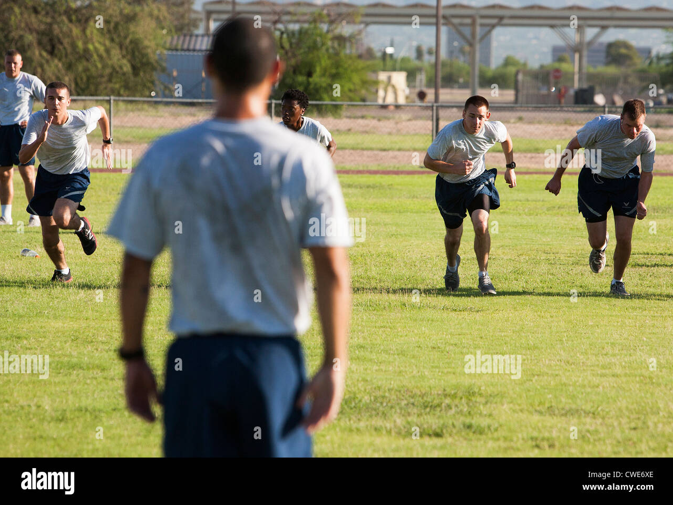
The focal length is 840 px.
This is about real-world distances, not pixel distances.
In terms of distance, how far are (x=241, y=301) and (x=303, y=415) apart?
0.43 m

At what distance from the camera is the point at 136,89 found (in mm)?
33383

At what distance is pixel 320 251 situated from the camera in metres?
2.62

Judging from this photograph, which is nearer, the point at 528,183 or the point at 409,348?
the point at 409,348

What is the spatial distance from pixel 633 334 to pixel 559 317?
79cm

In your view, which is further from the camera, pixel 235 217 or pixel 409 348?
pixel 409 348

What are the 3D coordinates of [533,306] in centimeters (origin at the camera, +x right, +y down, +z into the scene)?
(196, 54, 833)

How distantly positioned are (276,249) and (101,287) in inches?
256

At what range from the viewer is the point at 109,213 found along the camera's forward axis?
46.7 feet

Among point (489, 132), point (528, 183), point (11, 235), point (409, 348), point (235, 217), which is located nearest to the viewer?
point (235, 217)

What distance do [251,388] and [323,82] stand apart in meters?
35.3

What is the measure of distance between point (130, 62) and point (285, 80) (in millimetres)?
7668

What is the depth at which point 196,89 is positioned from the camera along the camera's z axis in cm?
4982

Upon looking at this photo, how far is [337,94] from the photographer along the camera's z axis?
3359 cm

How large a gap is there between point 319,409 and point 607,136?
7020 mm

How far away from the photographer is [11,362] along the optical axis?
619 centimetres

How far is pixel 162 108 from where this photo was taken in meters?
40.6

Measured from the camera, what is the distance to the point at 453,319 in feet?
25.5

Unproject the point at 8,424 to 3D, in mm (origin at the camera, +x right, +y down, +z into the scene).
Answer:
(-1946, 1017, 4963)

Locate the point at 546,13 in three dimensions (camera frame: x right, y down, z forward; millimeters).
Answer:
(14213, -16118, 56549)

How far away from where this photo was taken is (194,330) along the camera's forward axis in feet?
8.75

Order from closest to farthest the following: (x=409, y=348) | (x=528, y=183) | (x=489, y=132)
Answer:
1. (x=409, y=348)
2. (x=489, y=132)
3. (x=528, y=183)
